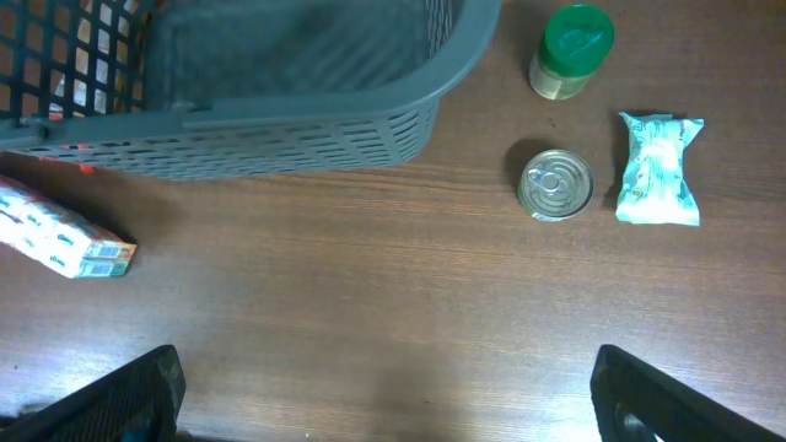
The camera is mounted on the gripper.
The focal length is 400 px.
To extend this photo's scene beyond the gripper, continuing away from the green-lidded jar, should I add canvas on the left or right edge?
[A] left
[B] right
A
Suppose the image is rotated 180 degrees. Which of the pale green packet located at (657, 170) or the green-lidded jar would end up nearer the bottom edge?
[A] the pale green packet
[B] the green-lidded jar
B
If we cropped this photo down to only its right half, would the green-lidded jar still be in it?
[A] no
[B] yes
B
